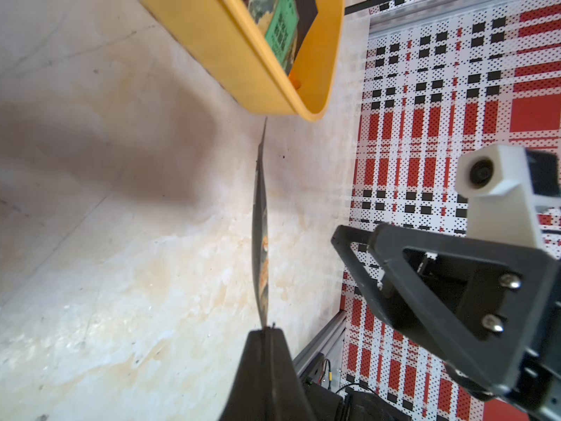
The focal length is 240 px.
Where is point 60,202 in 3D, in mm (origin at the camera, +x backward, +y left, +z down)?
(-104, 105, -4)

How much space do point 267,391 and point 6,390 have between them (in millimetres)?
123

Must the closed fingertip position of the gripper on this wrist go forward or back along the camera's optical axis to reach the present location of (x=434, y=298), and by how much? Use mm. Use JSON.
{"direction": "forward", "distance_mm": 30}

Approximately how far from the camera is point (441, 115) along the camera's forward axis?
0.593 metres

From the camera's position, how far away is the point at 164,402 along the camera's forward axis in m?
0.167

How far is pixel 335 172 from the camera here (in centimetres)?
48.1

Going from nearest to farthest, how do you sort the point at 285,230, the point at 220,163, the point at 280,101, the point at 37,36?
1. the point at 37,36
2. the point at 280,101
3. the point at 220,163
4. the point at 285,230

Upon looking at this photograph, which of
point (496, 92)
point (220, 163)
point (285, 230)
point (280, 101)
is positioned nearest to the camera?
point (280, 101)

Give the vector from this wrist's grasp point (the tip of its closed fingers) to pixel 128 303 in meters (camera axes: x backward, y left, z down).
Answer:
(-0.043, 0.086, 0.004)

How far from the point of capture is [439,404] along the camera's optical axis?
22.74 inches

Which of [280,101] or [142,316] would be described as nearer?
[142,316]

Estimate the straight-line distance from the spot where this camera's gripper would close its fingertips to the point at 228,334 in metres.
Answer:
0.150

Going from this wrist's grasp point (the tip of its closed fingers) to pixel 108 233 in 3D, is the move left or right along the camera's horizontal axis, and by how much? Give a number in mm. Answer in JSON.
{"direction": "left", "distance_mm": 89}

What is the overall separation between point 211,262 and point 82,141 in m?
0.121

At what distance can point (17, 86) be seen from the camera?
0.289 feet

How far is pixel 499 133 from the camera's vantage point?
54.3 centimetres

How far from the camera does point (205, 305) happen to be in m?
0.196

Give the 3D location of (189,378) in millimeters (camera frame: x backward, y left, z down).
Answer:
(-185, 74, 126)

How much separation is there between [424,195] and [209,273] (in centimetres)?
58.3

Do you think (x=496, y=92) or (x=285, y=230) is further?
(x=496, y=92)

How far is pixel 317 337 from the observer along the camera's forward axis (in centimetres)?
47.3

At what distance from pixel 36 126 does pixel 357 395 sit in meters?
0.442

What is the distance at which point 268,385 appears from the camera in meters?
0.066

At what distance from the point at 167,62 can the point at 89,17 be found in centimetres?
4.2

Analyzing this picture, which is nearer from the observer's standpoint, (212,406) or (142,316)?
(142,316)

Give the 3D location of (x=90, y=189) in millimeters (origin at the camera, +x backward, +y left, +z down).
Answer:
(-115, 99, -10)

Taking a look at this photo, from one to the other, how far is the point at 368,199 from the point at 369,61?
356 millimetres
